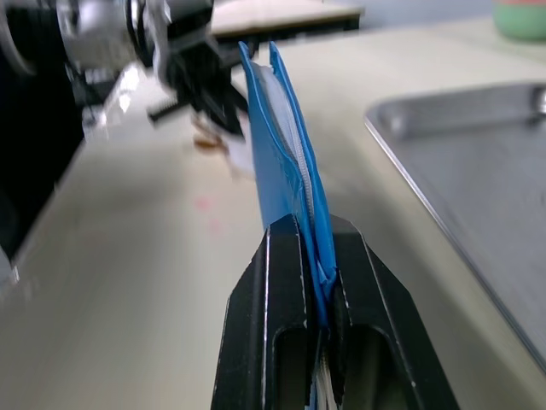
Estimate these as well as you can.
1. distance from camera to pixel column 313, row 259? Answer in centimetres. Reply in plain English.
The z-distance from the camera to pixel column 313, row 259 is 7.0 centimetres.
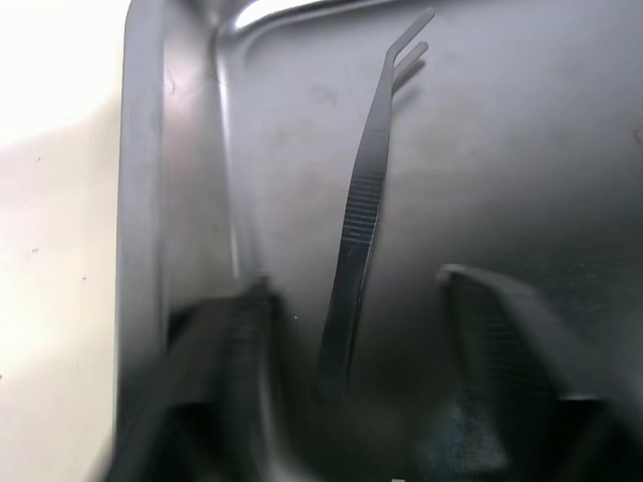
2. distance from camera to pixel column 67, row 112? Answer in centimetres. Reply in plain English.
The z-distance from the camera to pixel column 67, row 112 is 14.4 centimetres.
